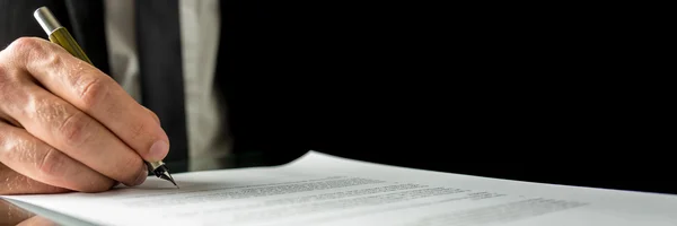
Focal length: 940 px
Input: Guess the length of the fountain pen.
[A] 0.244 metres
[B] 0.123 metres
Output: [B] 0.123 metres
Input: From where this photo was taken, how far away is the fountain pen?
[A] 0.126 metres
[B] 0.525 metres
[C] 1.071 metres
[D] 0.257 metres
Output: [B] 0.525 metres
